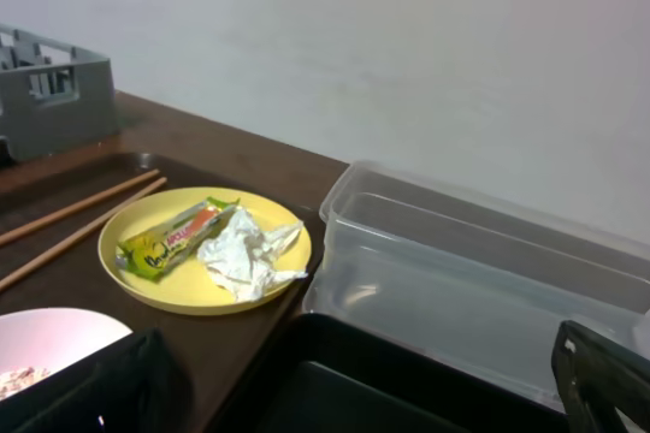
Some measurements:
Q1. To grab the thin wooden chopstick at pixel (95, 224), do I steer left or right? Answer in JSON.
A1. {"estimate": "left"}

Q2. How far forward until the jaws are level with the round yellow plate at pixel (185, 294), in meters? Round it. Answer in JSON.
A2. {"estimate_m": 0.19}

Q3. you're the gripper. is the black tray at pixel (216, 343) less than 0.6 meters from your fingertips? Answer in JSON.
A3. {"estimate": true}

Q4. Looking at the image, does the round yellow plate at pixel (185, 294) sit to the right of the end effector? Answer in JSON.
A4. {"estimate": false}

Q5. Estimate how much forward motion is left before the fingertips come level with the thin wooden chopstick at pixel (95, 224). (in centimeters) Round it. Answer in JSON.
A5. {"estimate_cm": 26}

